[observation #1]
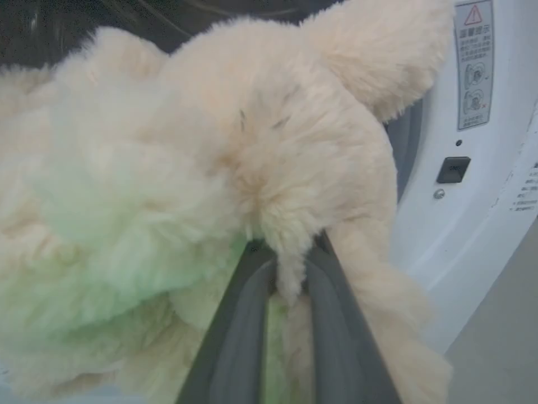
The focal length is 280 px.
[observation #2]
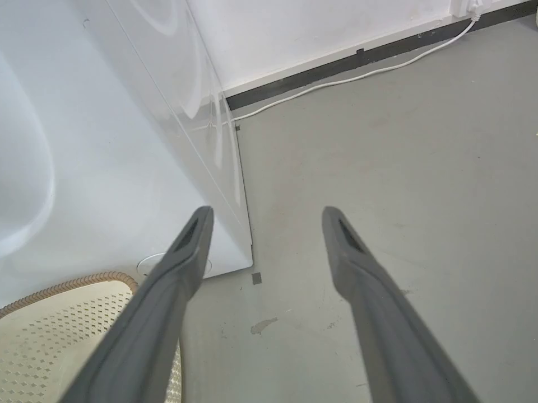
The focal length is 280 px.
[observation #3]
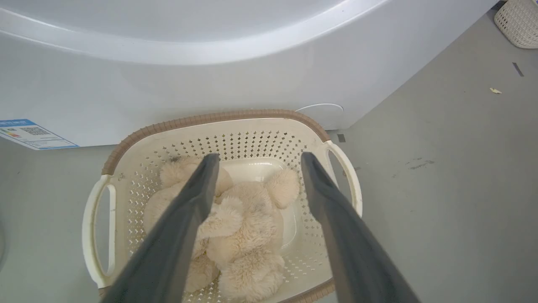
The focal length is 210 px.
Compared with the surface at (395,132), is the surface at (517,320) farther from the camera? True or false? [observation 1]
True.
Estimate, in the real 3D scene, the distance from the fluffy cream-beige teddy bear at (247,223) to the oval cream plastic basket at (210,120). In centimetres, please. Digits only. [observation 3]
14.9
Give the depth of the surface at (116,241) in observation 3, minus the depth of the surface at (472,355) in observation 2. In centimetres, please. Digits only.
-12.3
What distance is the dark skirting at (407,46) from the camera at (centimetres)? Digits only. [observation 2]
75.1
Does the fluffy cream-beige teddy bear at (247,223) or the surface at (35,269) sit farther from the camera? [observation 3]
surface at (35,269)
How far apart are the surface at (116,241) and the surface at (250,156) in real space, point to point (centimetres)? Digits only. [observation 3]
24.3
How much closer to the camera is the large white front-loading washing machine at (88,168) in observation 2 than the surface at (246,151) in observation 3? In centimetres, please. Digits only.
13.2
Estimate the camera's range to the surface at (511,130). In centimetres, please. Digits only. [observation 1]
17.6
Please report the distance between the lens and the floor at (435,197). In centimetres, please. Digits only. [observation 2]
50.3
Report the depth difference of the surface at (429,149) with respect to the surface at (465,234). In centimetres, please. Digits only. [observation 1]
-3.5
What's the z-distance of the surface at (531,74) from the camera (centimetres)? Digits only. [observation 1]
15.1
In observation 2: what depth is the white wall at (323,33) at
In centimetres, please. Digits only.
70.7
